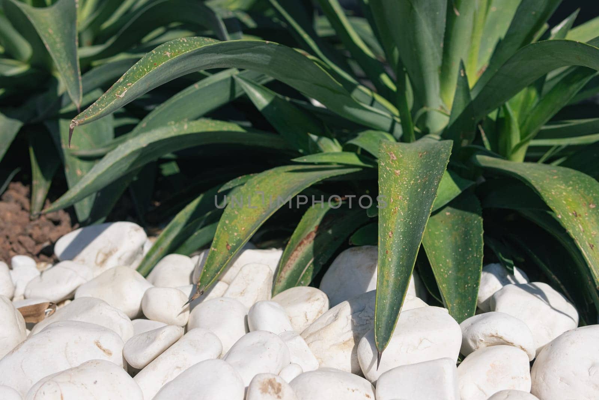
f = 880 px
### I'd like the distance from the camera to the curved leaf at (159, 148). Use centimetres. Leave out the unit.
107.4

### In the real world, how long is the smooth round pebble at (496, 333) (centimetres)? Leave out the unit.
6.9

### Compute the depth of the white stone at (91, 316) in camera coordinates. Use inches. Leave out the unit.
36.5

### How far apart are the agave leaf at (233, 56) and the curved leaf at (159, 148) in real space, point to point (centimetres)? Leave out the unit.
21.5

